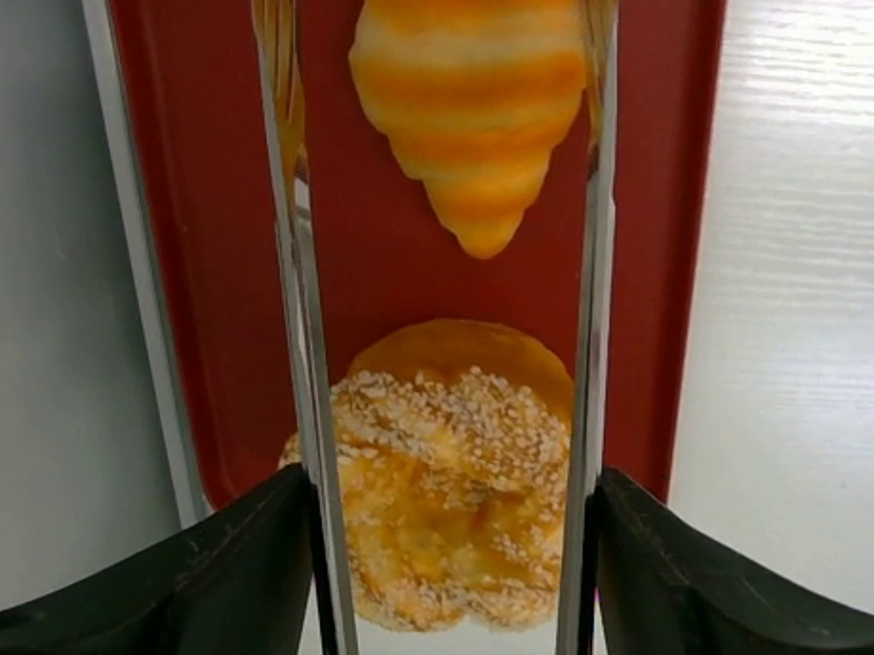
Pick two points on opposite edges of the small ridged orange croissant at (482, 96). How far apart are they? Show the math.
Actual span ≈ 7.7 cm
Edges: (358, 96), (583, 96)
Span in pixels = 583 - 358 = 225 px
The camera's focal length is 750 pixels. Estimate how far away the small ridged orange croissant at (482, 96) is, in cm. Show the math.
Depth = focal length × actual span / span in pixels = 750 × 7.7 / 225 = 25.7 cm
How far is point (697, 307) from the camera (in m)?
0.311
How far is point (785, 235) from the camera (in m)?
0.295
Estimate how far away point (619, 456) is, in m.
0.340
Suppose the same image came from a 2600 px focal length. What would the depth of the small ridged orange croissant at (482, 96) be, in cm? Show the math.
Depth = focal length × actual span / span in pixels = 2600 × 7.7 / 225 = 89.0 cm
